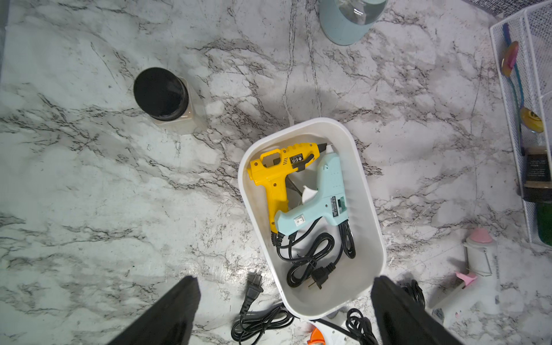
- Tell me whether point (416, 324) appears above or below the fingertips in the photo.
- Point (416, 324) appears below the fingertips in the photo.
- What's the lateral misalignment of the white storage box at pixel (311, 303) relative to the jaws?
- About 4.2 cm to the right.
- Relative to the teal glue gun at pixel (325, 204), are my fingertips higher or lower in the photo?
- The fingertips are lower in the photo.
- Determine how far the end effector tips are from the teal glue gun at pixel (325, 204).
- 18.6 cm, roughly.
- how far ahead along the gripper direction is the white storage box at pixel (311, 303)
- 10.6 cm ahead.
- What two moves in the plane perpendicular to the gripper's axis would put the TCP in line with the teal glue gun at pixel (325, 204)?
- It's 6.0 cm to the right and 6.7 cm down in the gripper's frame.
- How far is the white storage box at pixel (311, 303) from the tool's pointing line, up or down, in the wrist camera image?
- You need 18.8 cm down.
